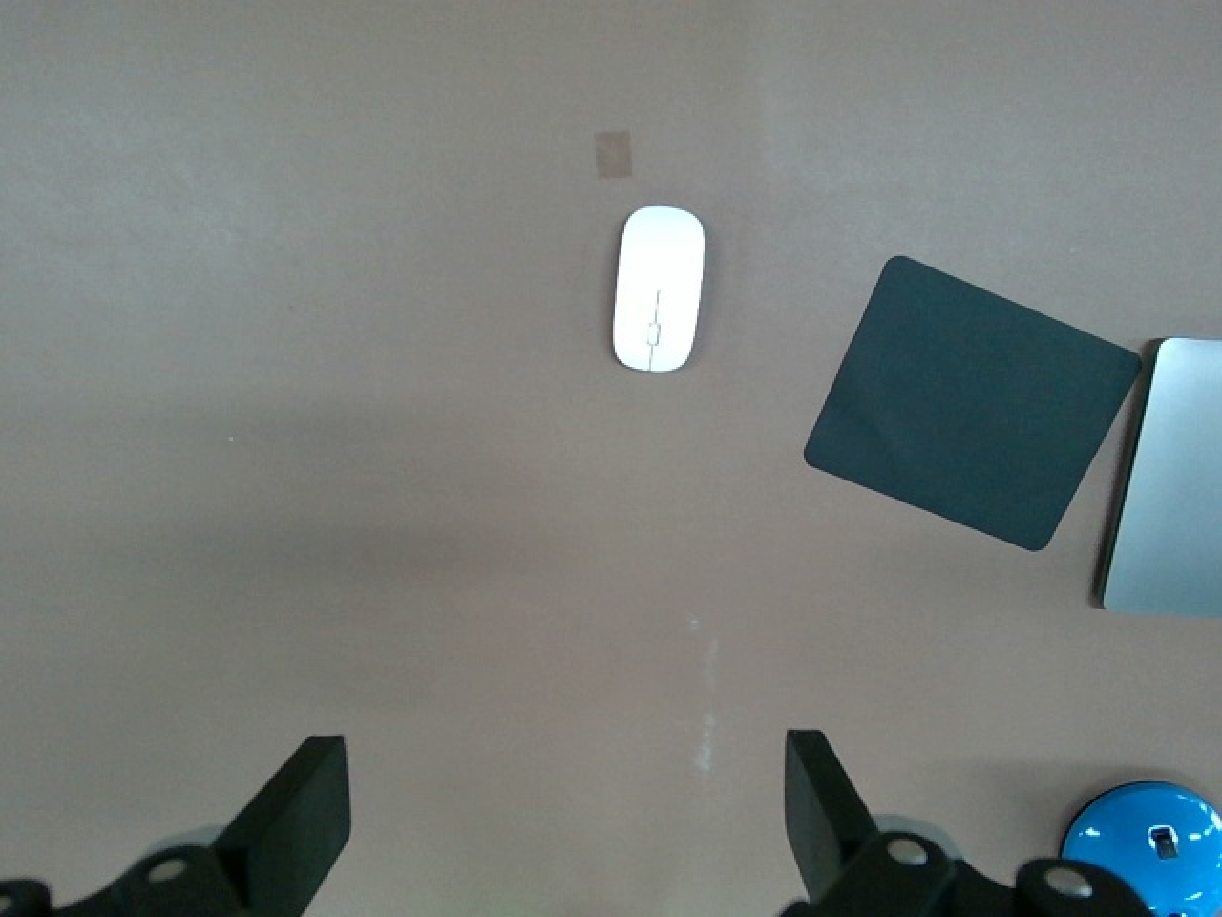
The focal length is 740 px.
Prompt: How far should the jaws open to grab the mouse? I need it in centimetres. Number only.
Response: 5.9

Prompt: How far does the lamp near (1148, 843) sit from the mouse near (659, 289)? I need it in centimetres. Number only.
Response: 59.4

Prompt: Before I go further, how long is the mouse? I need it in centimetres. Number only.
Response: 11.3

